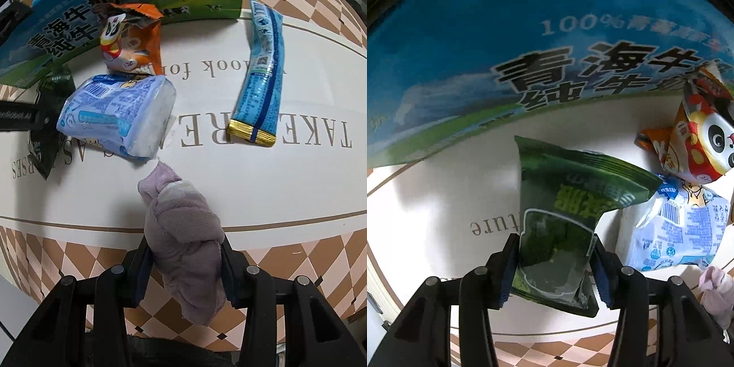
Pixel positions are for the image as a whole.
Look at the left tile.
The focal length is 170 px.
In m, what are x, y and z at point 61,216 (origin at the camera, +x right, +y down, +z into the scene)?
(-0.166, 0.043, 0.193)

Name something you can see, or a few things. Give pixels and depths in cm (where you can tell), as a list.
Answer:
- orange panda snack bag [132, 48]
- bunched lilac cloth [183, 228]: 9.0 cm
- long blue packet [263, 76]: 12.7 cm
- pale blue tissue pack [118, 113]: 13.0 cm

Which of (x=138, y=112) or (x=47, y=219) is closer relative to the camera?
(x=138, y=112)

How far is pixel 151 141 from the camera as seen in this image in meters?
0.151

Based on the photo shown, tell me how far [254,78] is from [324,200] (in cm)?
14.3

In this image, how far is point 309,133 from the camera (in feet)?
0.447

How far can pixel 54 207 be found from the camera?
194mm

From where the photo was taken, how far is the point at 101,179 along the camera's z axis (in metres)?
0.175

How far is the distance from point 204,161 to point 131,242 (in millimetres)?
115

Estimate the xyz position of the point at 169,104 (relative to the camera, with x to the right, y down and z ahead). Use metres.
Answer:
(-0.013, -0.073, 0.149)

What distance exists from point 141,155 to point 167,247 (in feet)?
0.287

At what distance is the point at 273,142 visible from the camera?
141mm

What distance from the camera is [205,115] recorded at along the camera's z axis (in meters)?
0.151

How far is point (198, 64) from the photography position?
14.5 cm

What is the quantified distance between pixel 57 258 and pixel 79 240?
0.083 metres

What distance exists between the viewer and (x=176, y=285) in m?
0.094

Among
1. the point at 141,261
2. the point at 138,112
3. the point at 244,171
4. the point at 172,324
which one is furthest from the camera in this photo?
the point at 172,324

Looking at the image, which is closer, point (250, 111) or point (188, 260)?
point (188, 260)
